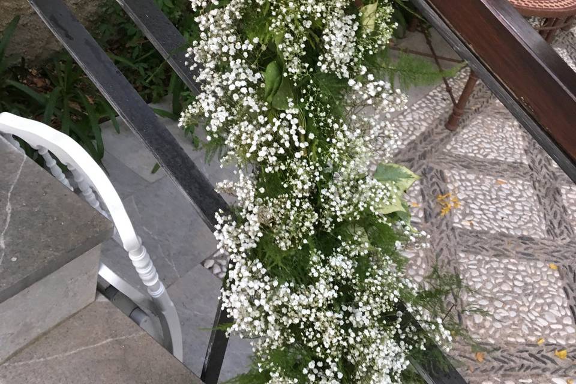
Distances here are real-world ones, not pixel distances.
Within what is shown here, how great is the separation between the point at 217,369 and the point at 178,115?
1797 mm

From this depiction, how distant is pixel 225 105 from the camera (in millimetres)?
911

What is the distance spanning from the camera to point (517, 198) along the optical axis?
2.69 metres

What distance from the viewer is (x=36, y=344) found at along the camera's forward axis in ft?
3.50

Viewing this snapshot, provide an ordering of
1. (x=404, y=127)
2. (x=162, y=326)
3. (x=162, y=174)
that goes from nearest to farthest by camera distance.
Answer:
(x=162, y=326) < (x=162, y=174) < (x=404, y=127)

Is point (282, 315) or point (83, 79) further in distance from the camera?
point (83, 79)

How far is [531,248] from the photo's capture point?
247 centimetres

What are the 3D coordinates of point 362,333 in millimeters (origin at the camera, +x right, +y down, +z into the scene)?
(132, 253, 852)

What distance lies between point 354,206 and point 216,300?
1.36 m

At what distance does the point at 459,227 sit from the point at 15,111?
2293 millimetres

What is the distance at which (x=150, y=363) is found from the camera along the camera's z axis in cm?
113

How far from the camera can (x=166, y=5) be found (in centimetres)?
256

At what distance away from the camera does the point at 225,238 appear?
0.89 m

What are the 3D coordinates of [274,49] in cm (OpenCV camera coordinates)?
(-2, -26, 87)

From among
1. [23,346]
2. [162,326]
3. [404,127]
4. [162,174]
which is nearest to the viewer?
[23,346]

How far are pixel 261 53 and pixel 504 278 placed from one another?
6.34 feet

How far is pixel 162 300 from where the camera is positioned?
1.30 meters

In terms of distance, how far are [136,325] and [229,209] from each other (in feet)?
1.29

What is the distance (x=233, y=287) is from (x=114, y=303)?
51 centimetres

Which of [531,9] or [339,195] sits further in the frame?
[531,9]

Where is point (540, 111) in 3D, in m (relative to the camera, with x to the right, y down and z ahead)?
(0.27, -0.08, 0.50)

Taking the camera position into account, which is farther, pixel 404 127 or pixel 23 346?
pixel 404 127

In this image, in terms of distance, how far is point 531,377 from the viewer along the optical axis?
6.58 ft
